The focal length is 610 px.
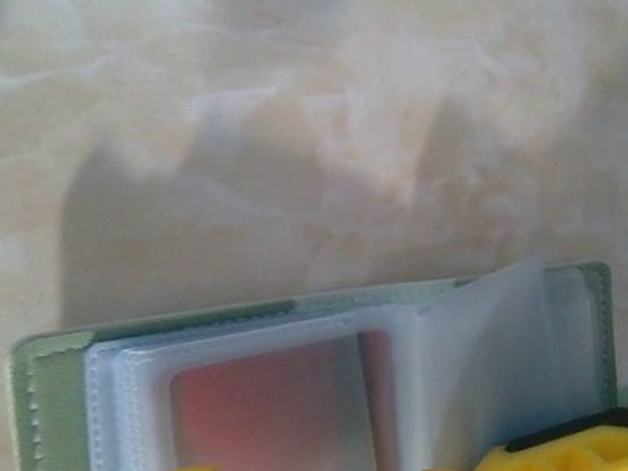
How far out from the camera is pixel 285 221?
0.450ft

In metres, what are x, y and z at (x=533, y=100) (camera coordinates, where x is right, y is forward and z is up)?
(0.062, 0.175, 0.038)

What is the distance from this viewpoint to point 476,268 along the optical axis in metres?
0.162

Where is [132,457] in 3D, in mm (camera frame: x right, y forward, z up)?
(-33, 109, -41)

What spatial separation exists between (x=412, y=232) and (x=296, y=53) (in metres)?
0.051

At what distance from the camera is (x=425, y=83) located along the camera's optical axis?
0.157 metres

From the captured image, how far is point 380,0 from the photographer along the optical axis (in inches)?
5.98

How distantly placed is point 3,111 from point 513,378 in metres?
0.133

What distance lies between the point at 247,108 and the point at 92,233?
43mm

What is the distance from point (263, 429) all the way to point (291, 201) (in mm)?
50

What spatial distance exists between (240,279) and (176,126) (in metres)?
0.034

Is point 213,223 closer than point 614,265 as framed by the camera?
Yes

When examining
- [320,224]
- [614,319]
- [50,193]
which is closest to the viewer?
[50,193]

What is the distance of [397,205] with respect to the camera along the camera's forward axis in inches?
5.96

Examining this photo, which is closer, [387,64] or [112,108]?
[112,108]

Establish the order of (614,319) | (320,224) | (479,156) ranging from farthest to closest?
1. (614,319)
2. (479,156)
3. (320,224)

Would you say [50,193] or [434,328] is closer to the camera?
[50,193]

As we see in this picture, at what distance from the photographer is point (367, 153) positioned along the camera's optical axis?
14.8 cm

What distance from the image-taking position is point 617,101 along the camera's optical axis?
19.2 centimetres

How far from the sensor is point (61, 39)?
0.385 feet

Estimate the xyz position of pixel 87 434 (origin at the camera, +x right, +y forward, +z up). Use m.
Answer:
(-0.043, 0.113, -0.038)

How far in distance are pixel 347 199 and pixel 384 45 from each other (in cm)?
4.0

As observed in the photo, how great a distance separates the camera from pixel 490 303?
15.8 centimetres
